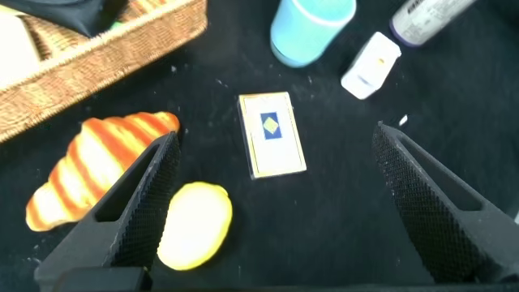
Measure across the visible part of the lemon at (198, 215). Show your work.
Physical span ≈ 7.4 cm
Edges: (185, 269), (207, 183)
Span in the image = √((207 − 185)² + (269 − 183)²) = 89 px
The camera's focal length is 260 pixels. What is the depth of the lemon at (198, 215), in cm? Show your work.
Distance from the camera = focal length × physical span / span in the image = 260 × 7.4 / 89 = 21.6 cm
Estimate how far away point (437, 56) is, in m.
0.433
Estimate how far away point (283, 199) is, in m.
0.296
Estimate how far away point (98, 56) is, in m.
0.247
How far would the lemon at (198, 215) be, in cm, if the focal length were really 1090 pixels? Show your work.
Distance from the camera = focal length × physical span / span in the image = 1090 × 7.4 / 89 = 90.6 cm
